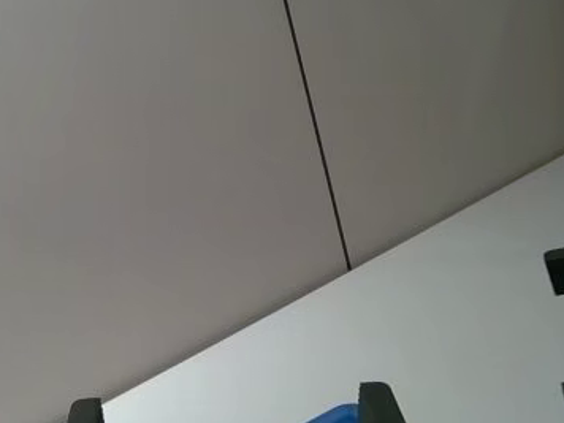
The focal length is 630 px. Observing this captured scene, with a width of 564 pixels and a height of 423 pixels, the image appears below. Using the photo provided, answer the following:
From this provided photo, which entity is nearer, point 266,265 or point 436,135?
point 266,265

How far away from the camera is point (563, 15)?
0.78 m

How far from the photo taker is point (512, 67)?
0.75m

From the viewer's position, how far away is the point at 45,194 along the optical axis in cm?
48.2

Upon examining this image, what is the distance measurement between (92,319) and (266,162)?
0.22 m

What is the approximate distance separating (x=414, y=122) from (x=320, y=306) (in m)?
0.23

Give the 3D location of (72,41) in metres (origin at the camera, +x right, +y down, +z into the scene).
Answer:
(-0.166, -0.135, 0.476)

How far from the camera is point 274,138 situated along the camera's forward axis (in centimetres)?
59.6

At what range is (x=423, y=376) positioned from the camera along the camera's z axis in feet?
1.60

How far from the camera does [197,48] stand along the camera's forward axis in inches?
21.13

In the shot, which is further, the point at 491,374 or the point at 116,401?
the point at 116,401

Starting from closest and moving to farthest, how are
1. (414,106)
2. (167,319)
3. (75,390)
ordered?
(75,390), (167,319), (414,106)

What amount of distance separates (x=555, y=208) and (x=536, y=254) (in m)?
0.10

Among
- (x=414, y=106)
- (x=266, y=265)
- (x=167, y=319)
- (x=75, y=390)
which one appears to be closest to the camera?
(x=75, y=390)

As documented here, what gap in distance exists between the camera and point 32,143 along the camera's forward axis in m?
0.47

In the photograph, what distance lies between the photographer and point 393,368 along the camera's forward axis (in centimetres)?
50.2

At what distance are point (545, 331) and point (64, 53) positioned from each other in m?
0.43

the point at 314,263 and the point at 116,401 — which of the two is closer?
the point at 116,401

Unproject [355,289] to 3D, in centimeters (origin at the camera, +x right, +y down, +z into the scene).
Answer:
(7.0, 7.6, 62.9)

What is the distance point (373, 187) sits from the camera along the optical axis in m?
0.67

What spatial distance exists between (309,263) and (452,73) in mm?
263

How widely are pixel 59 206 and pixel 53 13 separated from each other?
153 mm

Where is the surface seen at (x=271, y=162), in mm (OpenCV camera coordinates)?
(-11, -47, 599)
